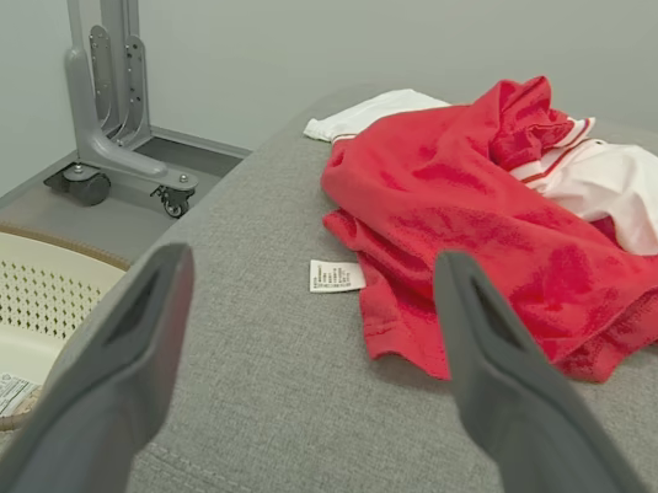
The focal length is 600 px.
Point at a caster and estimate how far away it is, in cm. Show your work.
Position in the image: (87, 189)
Edge pixels: (49, 187), (109, 189)
Size in the image = √((109 − 49)² + (189 − 187)²) = 60 px
Physical size ≈ 10.0 cm
Depth = focal length × physical size / size in the image = 600 × 10.0 / 60 = 100.0 cm
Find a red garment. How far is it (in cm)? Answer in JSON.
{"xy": [586, 296], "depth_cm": 28.5}
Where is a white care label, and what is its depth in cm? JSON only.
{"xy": [333, 276], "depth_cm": 33.2}
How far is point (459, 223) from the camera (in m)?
0.295
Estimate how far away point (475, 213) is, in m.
0.293
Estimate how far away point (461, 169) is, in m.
0.365
